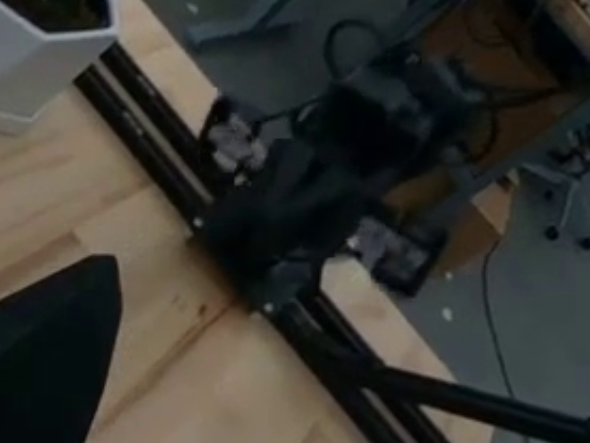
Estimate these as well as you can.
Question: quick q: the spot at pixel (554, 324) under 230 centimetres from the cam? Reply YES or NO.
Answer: NO

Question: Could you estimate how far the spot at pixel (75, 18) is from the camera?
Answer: 54.6 centimetres.

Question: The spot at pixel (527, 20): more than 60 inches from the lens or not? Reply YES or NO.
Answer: YES

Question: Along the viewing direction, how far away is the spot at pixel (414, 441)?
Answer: It's 75.0 centimetres away.

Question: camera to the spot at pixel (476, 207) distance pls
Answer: I'd say 253.4 centimetres.

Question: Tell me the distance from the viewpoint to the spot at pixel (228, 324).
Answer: It's about 67.2 centimetres away.

